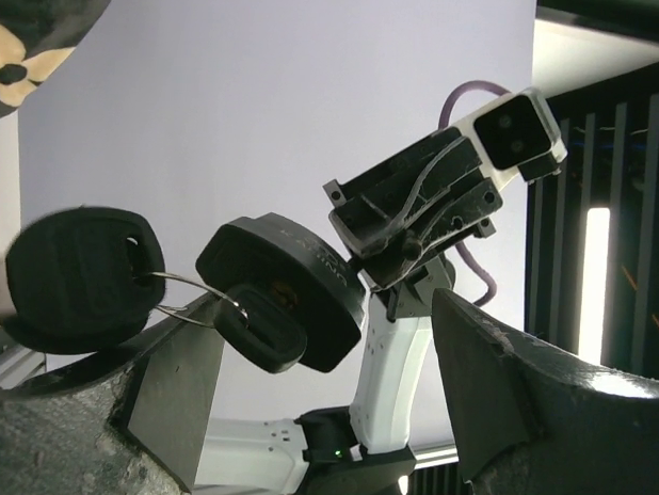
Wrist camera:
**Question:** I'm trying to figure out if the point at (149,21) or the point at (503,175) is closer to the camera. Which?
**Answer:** the point at (503,175)

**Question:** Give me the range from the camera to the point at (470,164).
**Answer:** approx. 25.5cm

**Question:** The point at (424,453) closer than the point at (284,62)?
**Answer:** nope

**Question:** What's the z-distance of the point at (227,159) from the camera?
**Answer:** approx. 70.6cm

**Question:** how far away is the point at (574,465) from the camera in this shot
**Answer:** approx. 6.3cm

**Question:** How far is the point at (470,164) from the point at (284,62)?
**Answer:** approx. 56.7cm

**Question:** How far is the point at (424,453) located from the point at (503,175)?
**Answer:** approx. 73.1cm

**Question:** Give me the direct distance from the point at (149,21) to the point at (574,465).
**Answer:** approx. 78.2cm

